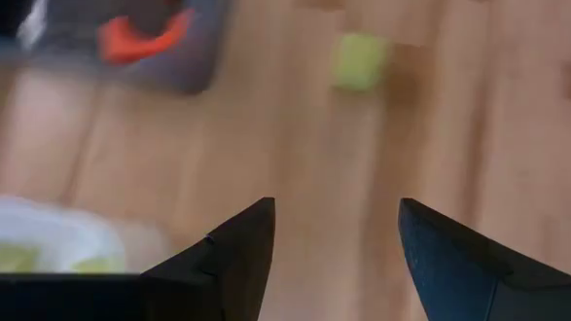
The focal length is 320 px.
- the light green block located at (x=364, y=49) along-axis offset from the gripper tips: 147 mm.
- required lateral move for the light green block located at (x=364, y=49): Right.
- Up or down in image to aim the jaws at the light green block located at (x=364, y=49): Up.
